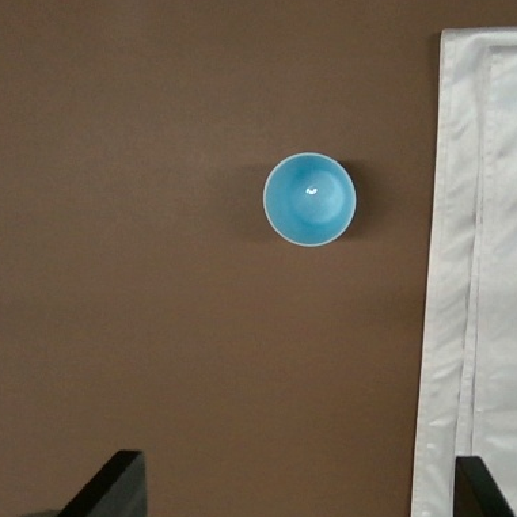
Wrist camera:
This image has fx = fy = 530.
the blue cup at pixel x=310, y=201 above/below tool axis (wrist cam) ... up: 109 millimeters
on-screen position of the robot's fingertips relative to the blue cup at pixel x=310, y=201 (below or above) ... below
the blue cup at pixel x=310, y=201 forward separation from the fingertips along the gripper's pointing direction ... 362 millimeters
